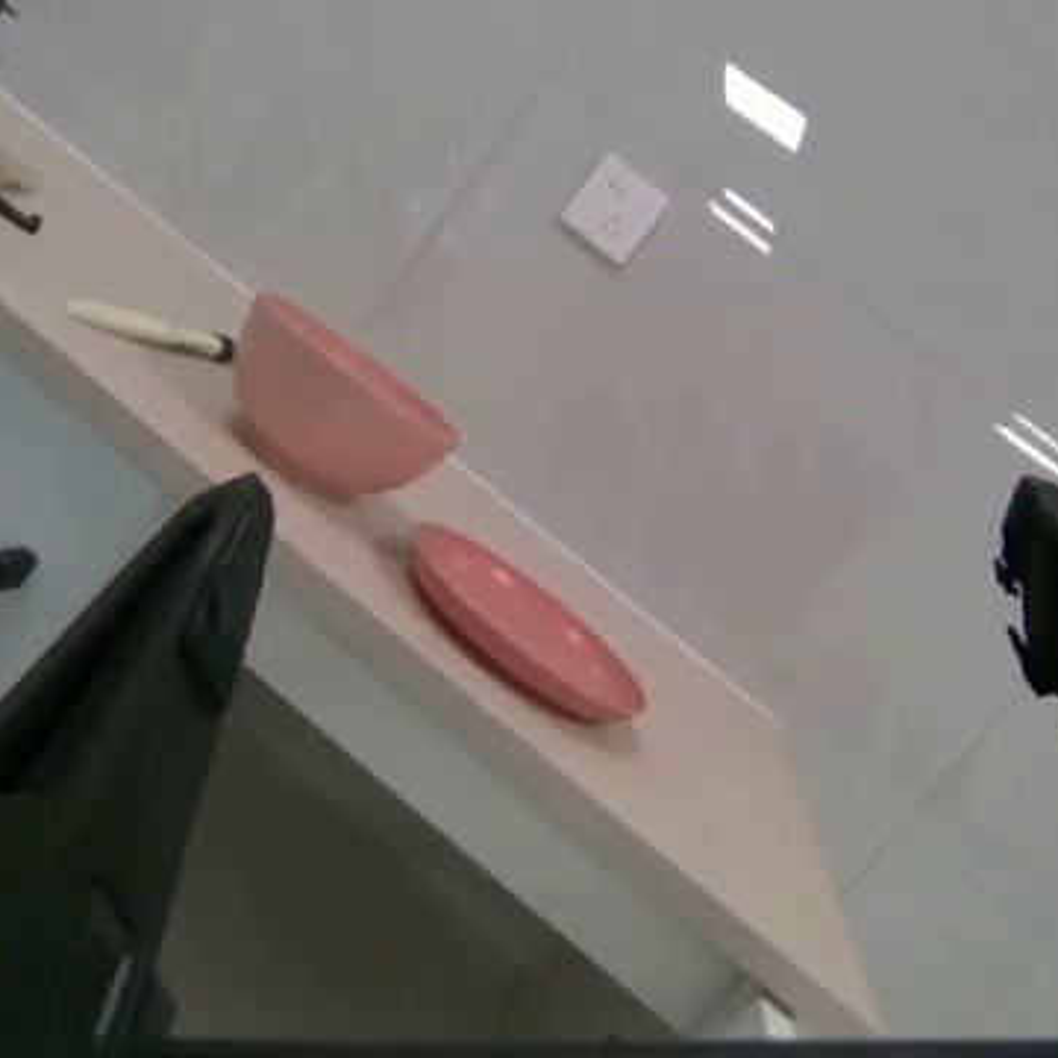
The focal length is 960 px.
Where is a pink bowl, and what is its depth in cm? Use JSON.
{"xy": [345, 430], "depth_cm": 51.4}
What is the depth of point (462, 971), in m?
0.89
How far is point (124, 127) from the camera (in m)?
1.12
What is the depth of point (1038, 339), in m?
0.93
